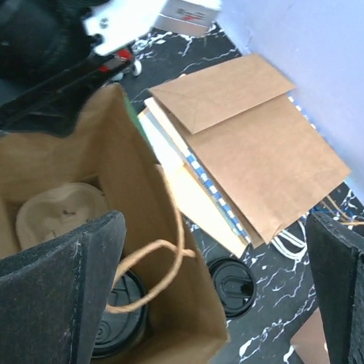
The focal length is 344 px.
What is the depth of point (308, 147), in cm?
63.2
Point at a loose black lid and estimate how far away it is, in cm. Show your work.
Location: (231, 283)
Opposite edges: (225, 257), (245, 313)
Span in the image = √((245 − 225)² + (313 − 257)²) = 59 px
True span ≈ 8.3 cm
Distance = focal length × true span / span in the image = 344 × 8.3 / 59 = 48.4 cm
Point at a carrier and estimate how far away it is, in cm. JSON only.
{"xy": [62, 209], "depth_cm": 37.7}
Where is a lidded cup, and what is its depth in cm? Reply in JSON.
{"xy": [119, 320], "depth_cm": 32.4}
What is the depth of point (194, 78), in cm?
59.4
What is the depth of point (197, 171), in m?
0.531
